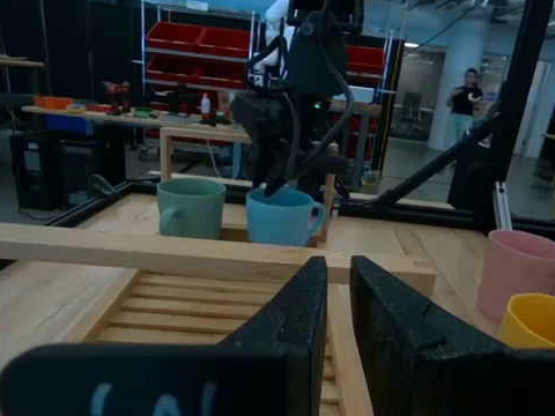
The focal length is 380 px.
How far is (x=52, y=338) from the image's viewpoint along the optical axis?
0.365 meters

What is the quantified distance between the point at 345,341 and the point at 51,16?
14.819 ft

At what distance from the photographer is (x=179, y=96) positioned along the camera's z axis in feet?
11.029

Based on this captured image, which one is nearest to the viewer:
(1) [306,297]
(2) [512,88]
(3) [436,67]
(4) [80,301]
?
(1) [306,297]

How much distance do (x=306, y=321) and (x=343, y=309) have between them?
1.286 ft

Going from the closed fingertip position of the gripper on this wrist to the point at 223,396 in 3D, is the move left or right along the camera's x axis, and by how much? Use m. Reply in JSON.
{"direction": "left", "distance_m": 0.025}

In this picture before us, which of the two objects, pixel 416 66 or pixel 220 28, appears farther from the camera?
pixel 416 66

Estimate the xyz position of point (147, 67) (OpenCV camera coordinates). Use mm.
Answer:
(-1214, -1320, 3636)

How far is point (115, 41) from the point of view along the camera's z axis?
380.0 cm

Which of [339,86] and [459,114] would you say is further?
[459,114]

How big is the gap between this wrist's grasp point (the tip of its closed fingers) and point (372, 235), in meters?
0.588

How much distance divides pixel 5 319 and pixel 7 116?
417.4 centimetres

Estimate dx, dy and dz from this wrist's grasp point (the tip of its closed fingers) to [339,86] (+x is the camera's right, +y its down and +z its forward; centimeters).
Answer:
(4.2, -14.1, 25.9)

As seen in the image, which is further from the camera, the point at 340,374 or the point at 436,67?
the point at 436,67

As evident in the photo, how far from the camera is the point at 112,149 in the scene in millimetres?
3099

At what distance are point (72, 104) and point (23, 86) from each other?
116.7 cm

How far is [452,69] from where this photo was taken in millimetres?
4097

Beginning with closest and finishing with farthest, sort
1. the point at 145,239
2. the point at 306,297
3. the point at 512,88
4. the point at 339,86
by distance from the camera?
the point at 306,297 → the point at 145,239 → the point at 339,86 → the point at 512,88

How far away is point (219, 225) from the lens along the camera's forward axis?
52.6 cm

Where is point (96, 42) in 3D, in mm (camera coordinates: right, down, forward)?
(-1757, -1620, 3811)

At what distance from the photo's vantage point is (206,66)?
371.9 centimetres

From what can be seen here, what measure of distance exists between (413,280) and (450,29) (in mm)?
4719

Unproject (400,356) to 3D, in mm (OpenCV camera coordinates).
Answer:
(22, 27, 65)

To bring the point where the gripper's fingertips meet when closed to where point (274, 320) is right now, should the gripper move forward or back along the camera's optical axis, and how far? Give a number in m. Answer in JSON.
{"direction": "back", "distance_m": 0.041}

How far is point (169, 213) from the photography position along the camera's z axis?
0.465 meters

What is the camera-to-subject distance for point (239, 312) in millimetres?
417

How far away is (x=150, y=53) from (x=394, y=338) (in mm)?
4144
